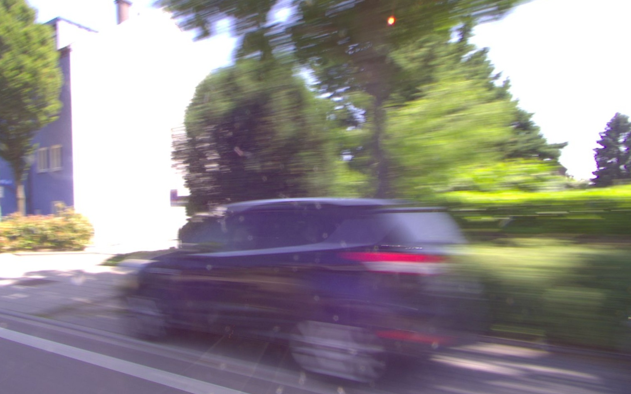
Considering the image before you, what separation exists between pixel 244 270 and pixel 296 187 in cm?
798

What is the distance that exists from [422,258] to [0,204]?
23127 millimetres

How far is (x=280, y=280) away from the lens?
401cm

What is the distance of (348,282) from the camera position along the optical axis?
367cm

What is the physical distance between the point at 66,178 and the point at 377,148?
18.2 meters

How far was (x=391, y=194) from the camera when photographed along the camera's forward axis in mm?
6879

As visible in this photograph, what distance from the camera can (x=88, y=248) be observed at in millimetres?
19287

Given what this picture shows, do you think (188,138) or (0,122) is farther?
(0,122)

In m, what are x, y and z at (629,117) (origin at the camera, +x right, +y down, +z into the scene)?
(53.93, -13.03, 76.00)

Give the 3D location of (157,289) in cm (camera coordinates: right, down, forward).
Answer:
(-191, 107, 476)

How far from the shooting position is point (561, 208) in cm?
880

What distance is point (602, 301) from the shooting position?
16.4ft

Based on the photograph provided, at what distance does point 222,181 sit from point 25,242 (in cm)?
1091

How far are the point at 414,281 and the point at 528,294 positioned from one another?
264cm

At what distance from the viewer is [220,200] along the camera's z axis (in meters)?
12.3

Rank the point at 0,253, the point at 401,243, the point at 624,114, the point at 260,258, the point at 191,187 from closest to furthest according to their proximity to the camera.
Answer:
the point at 401,243 → the point at 260,258 → the point at 191,187 → the point at 0,253 → the point at 624,114

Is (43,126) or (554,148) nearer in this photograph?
(43,126)

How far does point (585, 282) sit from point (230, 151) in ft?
29.1

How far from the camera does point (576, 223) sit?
28.3ft

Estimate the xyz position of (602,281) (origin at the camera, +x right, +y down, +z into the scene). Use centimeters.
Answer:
(347, 100, 521)

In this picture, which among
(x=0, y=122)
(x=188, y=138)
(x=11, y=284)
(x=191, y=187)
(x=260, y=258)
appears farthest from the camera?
(x=0, y=122)

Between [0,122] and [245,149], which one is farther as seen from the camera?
[0,122]

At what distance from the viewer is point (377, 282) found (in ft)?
11.8
